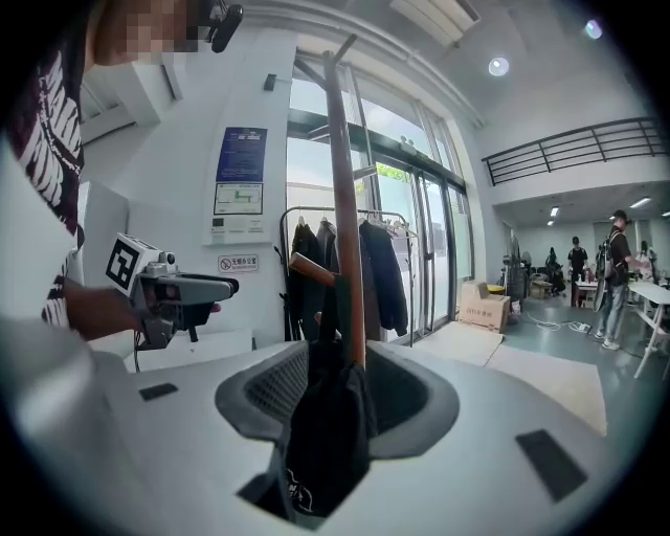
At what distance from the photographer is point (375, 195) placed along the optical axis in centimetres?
156.0

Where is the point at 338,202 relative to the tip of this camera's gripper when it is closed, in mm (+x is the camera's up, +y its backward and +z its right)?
(144, -111, 12)

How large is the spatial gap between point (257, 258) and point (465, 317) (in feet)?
9.713

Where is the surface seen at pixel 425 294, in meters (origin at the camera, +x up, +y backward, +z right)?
(-0.392, -1.943, 1.218)

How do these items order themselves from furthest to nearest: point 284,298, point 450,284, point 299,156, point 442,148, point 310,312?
point 442,148 → point 450,284 → point 299,156 → point 284,298 → point 310,312

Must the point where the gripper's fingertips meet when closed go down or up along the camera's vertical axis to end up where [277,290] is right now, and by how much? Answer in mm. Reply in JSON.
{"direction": "down", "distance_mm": 101}

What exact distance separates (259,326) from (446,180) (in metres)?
3.336

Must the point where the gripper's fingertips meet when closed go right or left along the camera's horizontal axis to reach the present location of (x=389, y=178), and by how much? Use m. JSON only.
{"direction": "right", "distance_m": 0.686}

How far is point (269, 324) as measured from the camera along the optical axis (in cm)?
91.5

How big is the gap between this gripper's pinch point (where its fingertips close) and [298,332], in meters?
0.938

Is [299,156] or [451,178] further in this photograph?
[451,178]

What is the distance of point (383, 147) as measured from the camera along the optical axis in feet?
5.294

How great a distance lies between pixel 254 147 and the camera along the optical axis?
0.842 metres

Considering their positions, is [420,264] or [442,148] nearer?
[420,264]

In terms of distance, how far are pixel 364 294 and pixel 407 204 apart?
1602mm

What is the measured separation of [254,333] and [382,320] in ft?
2.600

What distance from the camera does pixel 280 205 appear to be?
0.932 metres

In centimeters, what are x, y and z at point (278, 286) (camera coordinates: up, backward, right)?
(-12.8, -94.1, -35.0)

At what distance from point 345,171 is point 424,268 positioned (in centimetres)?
206.9

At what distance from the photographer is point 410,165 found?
185.2 cm

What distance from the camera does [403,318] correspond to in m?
0.861

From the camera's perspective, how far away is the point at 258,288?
2.949 ft

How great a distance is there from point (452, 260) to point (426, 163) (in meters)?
1.569

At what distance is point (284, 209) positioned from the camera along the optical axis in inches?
37.23

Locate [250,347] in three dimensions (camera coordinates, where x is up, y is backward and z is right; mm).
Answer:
(-410, -687, -426)

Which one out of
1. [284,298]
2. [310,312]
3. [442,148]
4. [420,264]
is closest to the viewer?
[310,312]
